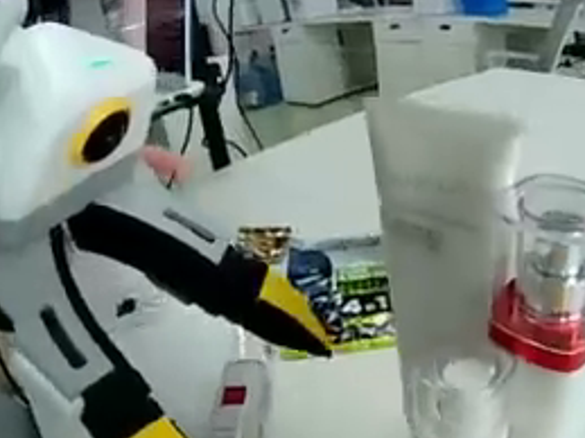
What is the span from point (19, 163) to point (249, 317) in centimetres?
11.8

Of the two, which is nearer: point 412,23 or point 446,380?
point 446,380

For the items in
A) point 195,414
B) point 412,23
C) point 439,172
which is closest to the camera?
point 439,172

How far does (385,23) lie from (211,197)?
8.918ft

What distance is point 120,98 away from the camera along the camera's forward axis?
0.487 ft

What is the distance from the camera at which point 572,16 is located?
5.613ft

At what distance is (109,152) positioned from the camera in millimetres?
164

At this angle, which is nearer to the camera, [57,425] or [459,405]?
[459,405]

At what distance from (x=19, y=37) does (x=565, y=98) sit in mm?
921

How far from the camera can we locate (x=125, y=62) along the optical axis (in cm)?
15.1

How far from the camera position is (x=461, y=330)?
0.544ft

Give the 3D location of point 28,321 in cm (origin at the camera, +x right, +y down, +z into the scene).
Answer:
(-9.4, 3.2, 14.6)

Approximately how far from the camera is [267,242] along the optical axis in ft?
1.57

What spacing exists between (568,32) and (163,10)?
179.3 cm

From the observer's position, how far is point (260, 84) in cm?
407.8

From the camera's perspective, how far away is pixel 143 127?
177mm

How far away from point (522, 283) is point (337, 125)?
2.294 feet

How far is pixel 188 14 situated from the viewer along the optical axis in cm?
60.3

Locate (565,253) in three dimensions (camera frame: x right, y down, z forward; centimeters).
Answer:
(7.7, 0.9, 11.9)

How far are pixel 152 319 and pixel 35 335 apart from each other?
26.6 cm

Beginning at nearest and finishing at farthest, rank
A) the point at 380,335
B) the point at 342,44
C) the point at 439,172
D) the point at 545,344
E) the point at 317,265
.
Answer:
the point at 545,344 → the point at 439,172 → the point at 380,335 → the point at 317,265 → the point at 342,44

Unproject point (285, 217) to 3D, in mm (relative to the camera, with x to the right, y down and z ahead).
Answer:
(-8, -1, 526)

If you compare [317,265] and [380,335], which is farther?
[317,265]
